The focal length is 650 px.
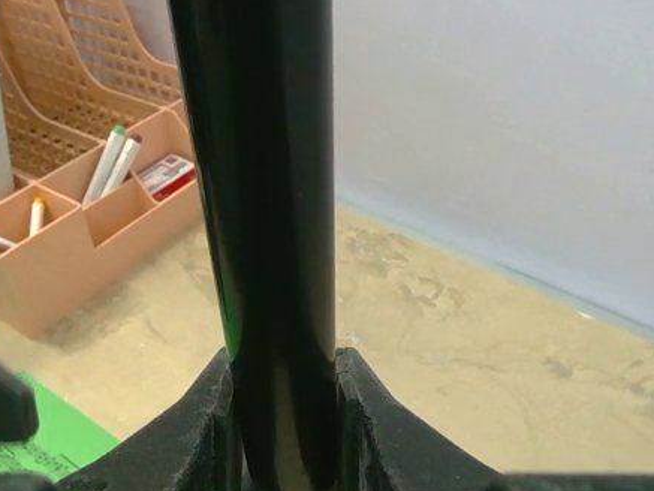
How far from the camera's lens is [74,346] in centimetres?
52.0

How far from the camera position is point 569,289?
582 mm

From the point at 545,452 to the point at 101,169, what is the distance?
0.438 m

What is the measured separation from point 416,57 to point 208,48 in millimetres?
527

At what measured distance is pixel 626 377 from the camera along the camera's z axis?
489mm

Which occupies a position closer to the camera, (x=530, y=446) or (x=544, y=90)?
(x=530, y=446)

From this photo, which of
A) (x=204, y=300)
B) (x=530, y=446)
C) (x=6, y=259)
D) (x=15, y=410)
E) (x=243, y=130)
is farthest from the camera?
(x=204, y=300)

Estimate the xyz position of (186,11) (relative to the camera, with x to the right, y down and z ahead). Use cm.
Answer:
(-1.6, -2.6, 7.3)

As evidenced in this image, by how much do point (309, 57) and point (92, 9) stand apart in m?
0.776

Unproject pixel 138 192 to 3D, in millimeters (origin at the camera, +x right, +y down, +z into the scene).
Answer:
(-176, -49, 604)

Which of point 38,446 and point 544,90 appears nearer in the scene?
point 38,446

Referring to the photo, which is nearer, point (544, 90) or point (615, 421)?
point (615, 421)

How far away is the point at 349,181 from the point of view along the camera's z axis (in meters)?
0.690

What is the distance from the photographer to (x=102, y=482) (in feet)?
0.234

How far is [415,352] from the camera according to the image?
511mm

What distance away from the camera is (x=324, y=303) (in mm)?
99

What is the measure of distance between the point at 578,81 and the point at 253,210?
473 mm

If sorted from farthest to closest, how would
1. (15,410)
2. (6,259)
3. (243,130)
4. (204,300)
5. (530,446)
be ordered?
(204,300) → (6,259) → (530,446) → (15,410) → (243,130)

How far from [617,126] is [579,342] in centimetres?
16.6

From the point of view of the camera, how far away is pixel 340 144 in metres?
0.674

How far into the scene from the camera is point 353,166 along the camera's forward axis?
2.216 ft

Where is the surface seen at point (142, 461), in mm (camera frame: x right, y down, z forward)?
(-23, 27, 79)

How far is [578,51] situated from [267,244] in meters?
0.466
